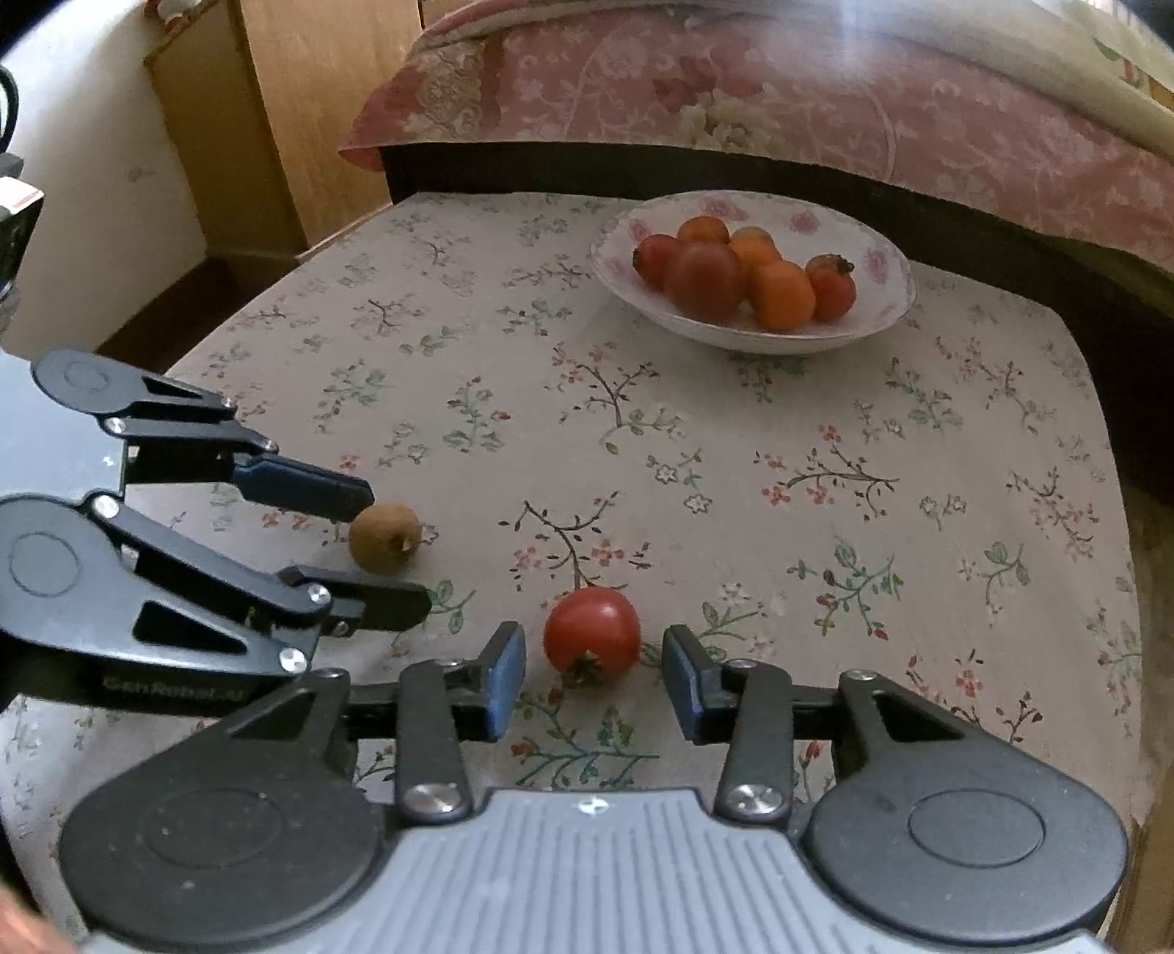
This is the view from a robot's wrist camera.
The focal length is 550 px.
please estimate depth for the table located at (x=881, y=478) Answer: Maybe 20.2 centimetres.
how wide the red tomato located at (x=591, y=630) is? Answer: 2.5 centimetres or so.
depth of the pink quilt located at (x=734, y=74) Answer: About 28.2 centimetres from the camera.
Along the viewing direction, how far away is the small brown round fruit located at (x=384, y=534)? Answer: I'd say 18.1 centimetres.
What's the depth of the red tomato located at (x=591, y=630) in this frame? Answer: I'd estimate 13.5 centimetres.
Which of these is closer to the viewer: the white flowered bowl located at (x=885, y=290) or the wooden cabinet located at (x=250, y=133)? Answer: The white flowered bowl, by the look of it.
